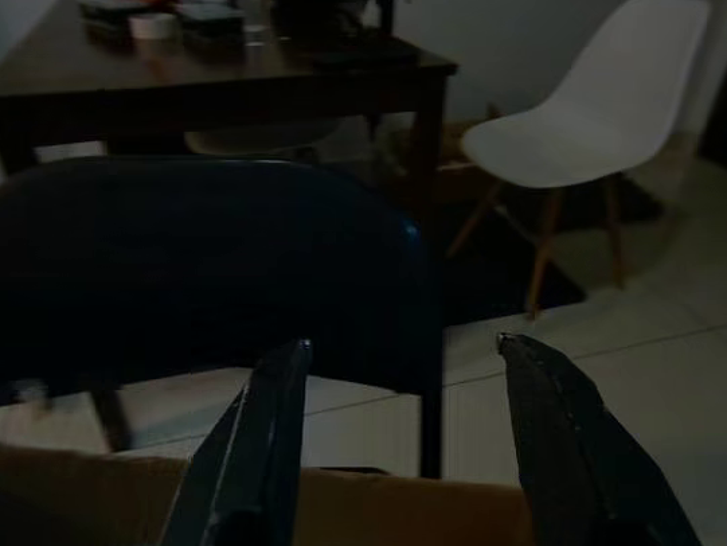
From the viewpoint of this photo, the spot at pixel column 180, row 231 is 0.449 meters away.
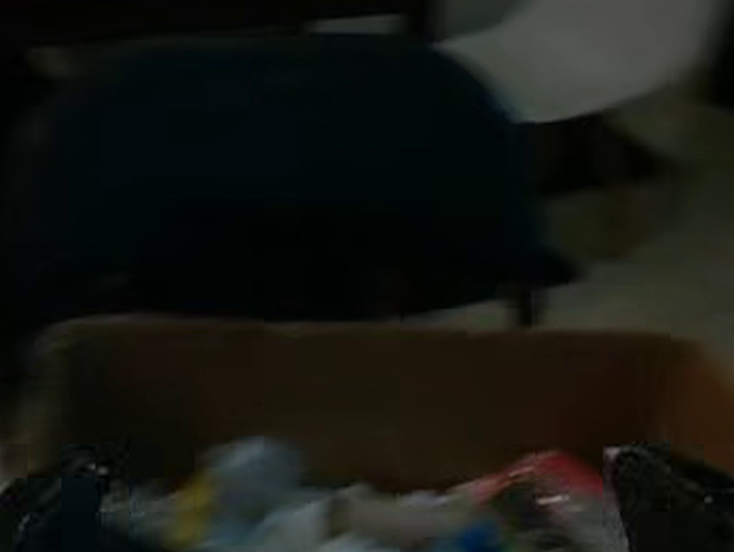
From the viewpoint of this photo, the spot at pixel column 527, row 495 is 0.627 meters away.
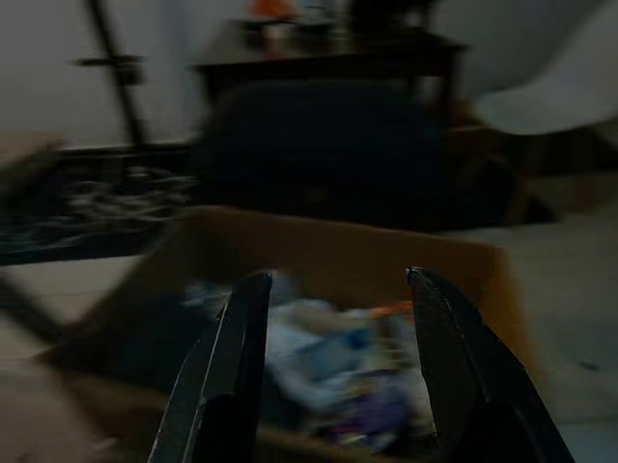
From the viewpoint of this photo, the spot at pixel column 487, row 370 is 0.070 meters away.
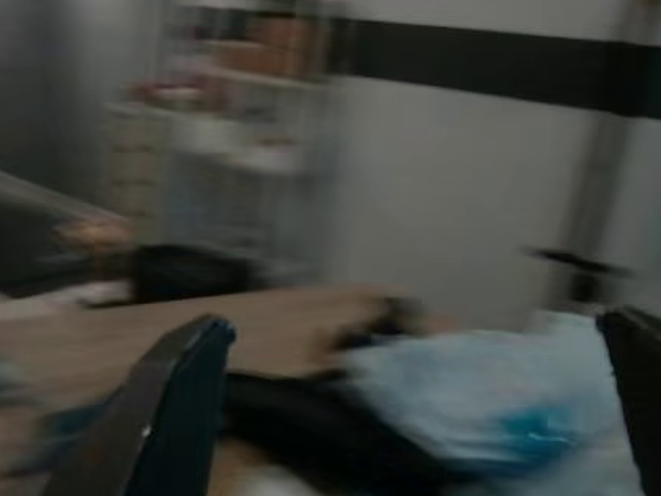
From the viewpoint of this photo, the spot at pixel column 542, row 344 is 0.552 meters away.
